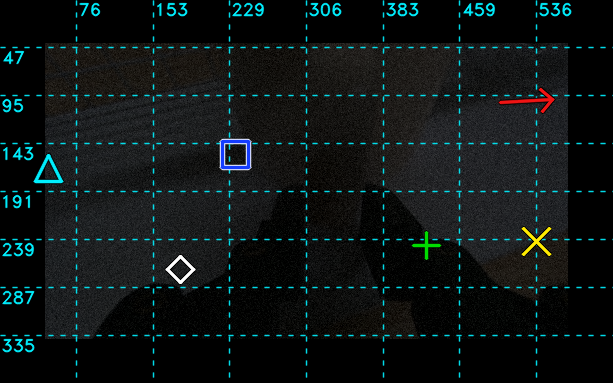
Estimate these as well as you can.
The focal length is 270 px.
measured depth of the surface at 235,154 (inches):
5
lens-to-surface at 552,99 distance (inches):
6
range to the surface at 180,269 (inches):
4
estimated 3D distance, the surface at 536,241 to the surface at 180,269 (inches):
6
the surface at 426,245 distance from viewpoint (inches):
3
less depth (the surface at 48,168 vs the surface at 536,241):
surface at 536,241
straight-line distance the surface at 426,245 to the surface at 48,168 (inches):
7
